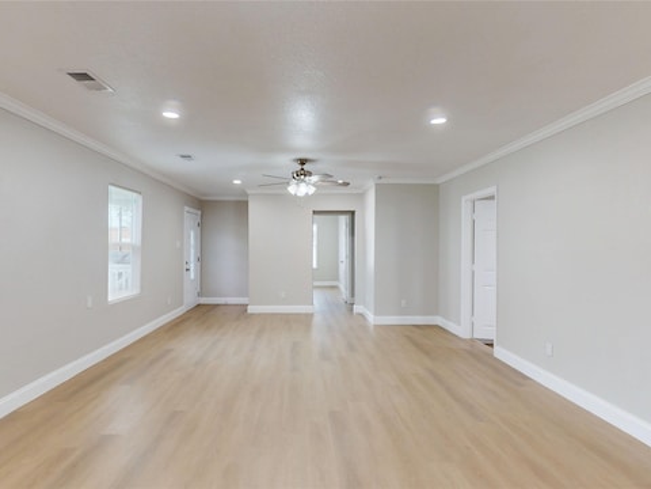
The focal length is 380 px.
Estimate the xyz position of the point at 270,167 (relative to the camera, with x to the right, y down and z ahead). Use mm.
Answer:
(-801, -1095, 5336)

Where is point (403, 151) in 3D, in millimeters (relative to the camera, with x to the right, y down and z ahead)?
(915, -1109, 4552)

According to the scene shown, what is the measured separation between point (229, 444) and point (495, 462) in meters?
1.72

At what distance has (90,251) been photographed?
13.2 feet

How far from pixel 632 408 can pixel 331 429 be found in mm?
2183

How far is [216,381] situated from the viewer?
12.2 ft

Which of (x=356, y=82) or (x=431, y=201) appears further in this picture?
(x=431, y=201)

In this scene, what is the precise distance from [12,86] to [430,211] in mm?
5730

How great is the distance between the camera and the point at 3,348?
282 centimetres

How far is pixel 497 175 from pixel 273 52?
11.6ft

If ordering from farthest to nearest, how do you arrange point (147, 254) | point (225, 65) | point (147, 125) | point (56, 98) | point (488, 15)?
point (147, 254) > point (147, 125) > point (56, 98) > point (225, 65) > point (488, 15)

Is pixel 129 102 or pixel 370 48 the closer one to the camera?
pixel 370 48

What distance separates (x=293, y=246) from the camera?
24.8ft

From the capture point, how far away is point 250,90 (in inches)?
106

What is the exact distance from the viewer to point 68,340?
12.0ft

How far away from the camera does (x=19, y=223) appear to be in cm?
300

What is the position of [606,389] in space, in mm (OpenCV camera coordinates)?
(2191, 1132, 3084)

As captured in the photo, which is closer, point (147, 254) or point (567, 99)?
point (567, 99)

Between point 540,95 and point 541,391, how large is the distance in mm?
2639

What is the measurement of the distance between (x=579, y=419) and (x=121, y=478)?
3332 mm

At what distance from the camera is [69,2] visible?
5.55 feet

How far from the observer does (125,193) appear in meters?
5.08

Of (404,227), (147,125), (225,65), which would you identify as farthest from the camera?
(404,227)
